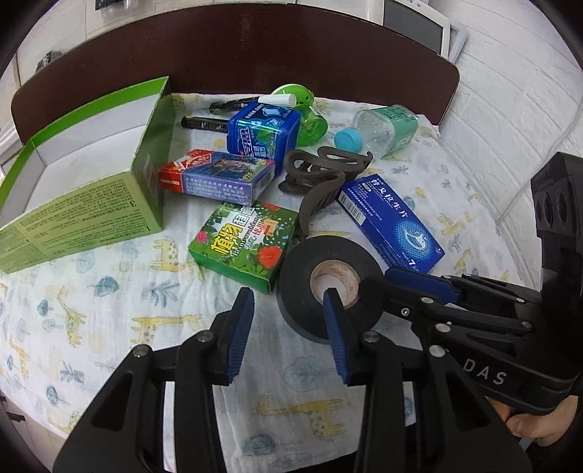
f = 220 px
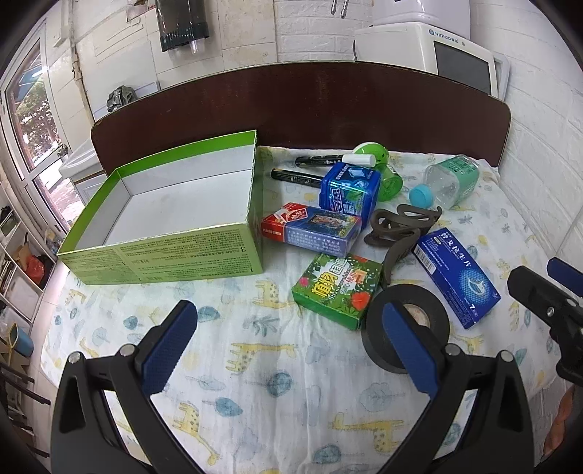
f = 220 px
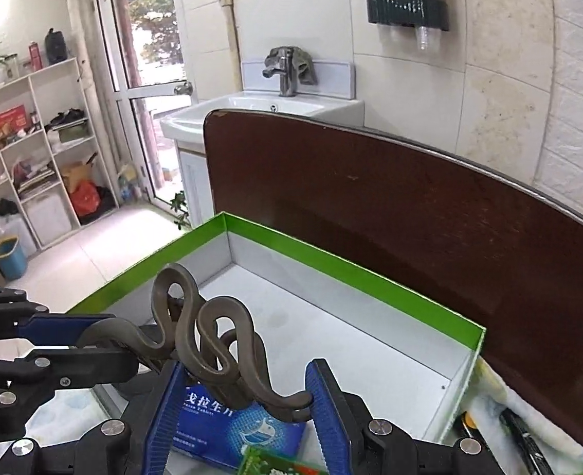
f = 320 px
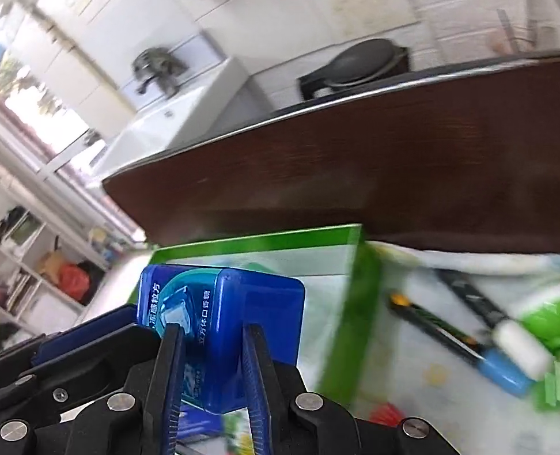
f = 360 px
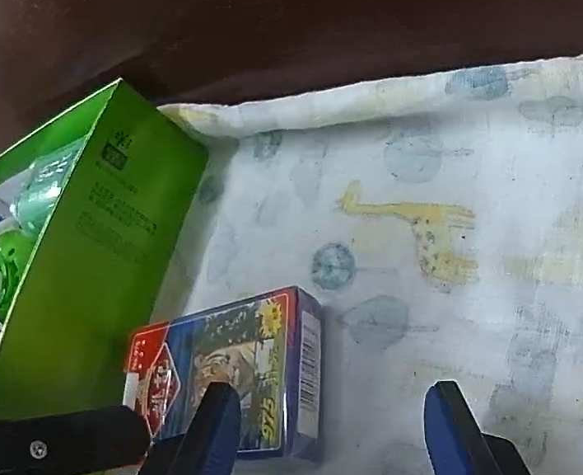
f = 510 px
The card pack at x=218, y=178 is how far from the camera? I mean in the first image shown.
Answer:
15.1 cm
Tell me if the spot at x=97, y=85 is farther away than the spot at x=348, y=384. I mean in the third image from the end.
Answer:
yes
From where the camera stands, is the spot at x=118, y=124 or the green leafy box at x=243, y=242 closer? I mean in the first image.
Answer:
the green leafy box at x=243, y=242
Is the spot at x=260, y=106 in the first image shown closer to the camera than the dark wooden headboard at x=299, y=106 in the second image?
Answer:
yes
